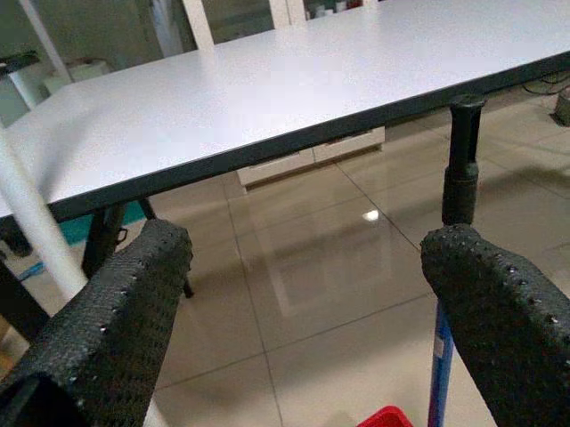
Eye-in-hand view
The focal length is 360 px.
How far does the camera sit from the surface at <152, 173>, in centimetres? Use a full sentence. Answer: The surface at <152, 173> is at a depth of 29.5 cm.
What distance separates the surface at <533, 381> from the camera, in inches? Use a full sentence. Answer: Looking through the camera, the surface at <533, 381> is about 2.5 in away.
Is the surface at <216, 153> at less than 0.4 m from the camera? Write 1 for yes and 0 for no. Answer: 1
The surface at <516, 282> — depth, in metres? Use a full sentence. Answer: In camera coordinates, the surface at <516, 282> has a depth of 0.068 m.
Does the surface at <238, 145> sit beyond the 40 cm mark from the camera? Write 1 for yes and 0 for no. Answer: 0
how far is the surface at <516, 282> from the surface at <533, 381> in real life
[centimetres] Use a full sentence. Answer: As the crow flies, the surface at <533, 381> to the surface at <516, 282> is 1.7 cm.
